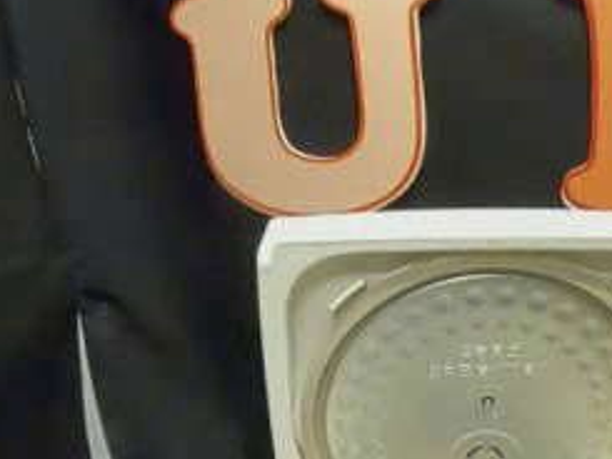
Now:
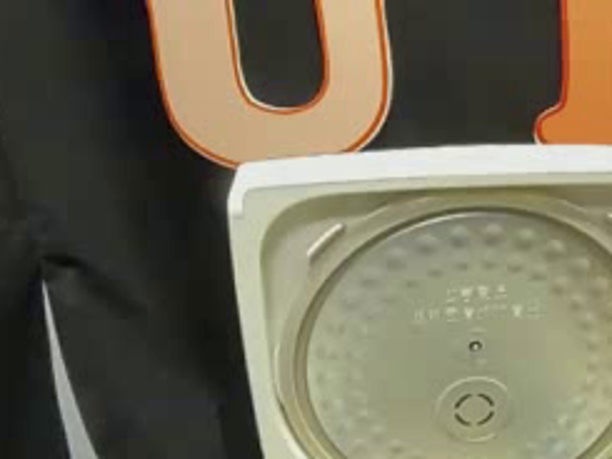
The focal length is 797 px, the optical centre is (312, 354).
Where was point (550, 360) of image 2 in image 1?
[560, 416]
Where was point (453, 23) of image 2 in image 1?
[487, 79]
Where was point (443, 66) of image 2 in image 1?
[476, 121]
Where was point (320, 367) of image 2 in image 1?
[339, 416]
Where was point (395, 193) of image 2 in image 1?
[416, 253]
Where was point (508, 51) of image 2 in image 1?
[539, 108]
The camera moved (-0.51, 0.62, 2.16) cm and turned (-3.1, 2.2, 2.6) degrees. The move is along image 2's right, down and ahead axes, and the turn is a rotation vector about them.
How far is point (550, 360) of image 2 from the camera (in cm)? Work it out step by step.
In image 1: (560, 416)
Lens distortion: too large to triangulate
Estimated depth ≈ 41.1 cm
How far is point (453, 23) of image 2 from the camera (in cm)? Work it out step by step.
In image 1: (487, 79)
Lens distortion: too large to triangulate
Estimated depth ≈ 70.5 cm
